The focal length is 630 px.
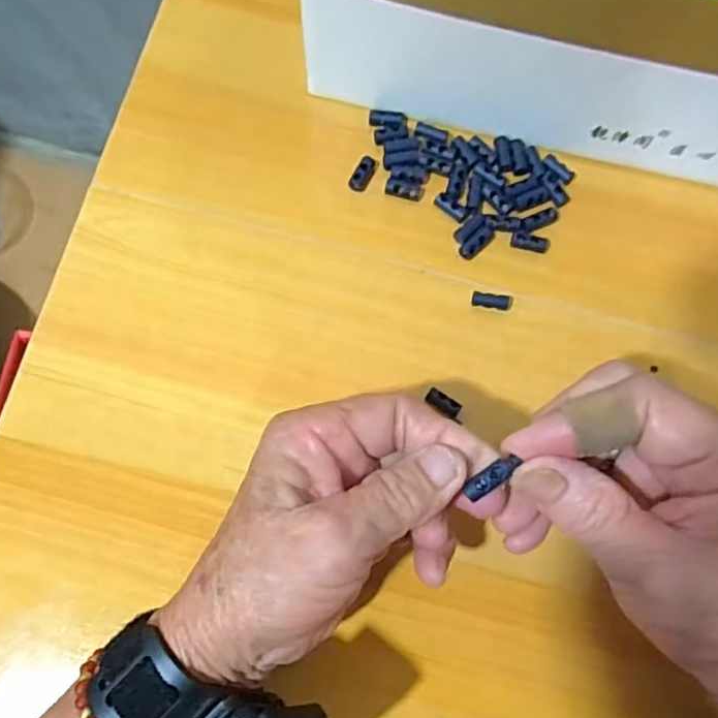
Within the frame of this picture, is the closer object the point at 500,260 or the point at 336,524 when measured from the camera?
the point at 336,524

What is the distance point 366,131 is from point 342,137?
0.013 meters

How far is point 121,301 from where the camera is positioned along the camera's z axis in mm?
331

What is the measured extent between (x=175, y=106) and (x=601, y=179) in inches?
9.43

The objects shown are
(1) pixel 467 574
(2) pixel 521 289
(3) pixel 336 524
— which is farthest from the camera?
(2) pixel 521 289

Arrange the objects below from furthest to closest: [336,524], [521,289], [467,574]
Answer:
[521,289], [467,574], [336,524]

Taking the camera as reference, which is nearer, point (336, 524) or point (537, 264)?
point (336, 524)

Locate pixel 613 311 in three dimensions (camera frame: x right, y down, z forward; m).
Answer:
(0.132, -0.023, 0.339)

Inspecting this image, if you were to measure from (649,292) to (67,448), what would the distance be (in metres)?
0.312

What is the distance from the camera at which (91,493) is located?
0.983 feet

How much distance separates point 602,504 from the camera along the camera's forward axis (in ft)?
0.709

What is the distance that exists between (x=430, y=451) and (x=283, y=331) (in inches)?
5.10

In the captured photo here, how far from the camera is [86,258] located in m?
0.339

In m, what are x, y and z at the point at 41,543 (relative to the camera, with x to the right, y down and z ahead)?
(-0.155, 0.091, 0.291)

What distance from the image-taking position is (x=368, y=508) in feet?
0.689

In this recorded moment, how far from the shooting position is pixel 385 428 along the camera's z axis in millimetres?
240

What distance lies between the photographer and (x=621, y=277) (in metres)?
0.347

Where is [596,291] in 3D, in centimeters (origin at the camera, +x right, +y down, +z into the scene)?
(12.4, -3.3, 34.2)

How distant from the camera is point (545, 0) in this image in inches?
11.09

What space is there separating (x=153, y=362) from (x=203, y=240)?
72 mm

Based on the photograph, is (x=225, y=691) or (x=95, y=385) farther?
(x=95, y=385)

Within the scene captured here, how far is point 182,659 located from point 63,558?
0.379 feet

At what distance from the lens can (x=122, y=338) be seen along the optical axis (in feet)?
1.063
